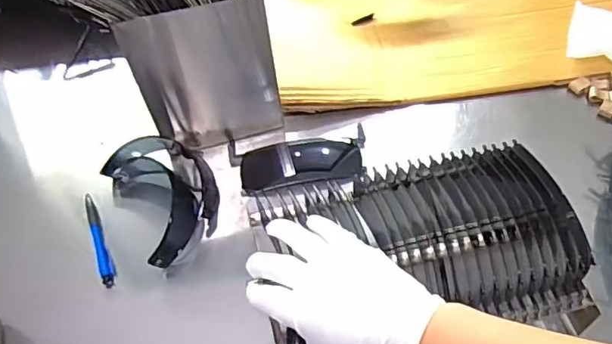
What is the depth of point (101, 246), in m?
0.576
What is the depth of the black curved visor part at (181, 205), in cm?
60.2
